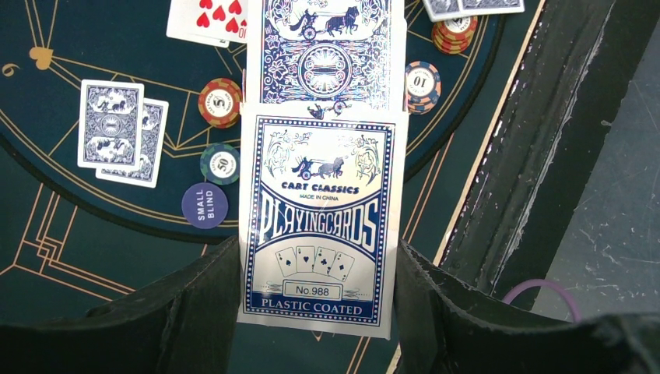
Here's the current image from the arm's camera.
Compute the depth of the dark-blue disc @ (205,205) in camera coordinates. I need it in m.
0.338
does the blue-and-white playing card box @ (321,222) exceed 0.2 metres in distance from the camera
no
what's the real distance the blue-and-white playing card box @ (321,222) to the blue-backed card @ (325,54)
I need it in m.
0.065
